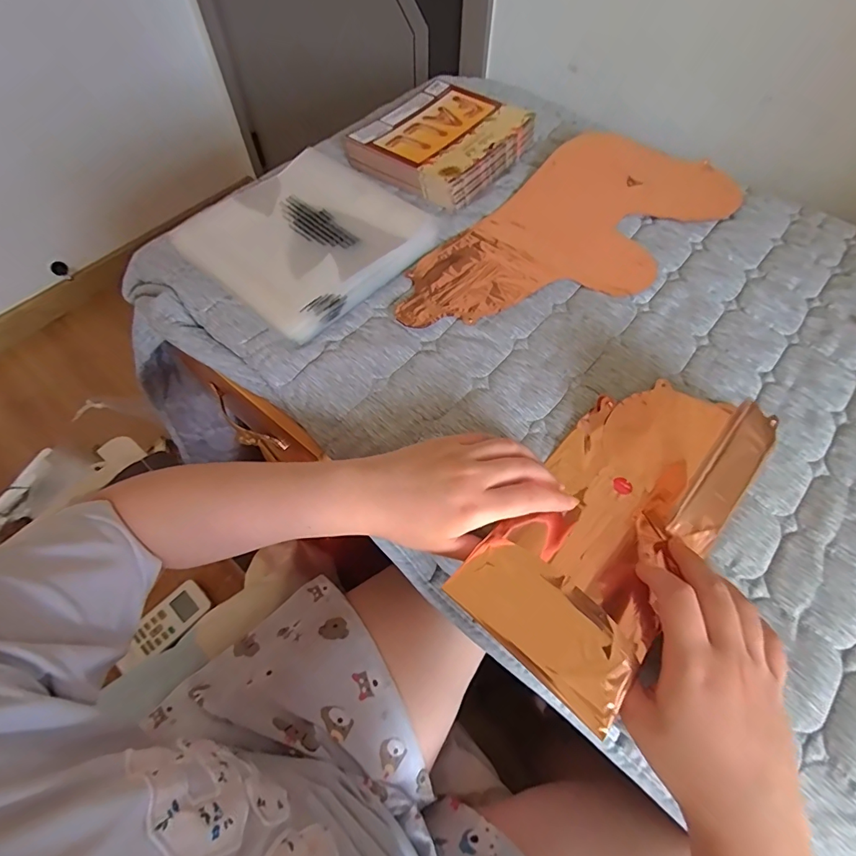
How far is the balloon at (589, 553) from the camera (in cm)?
32.4
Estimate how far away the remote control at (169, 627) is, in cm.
60.2
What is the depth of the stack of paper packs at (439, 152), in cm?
57.7
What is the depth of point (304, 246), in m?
0.473
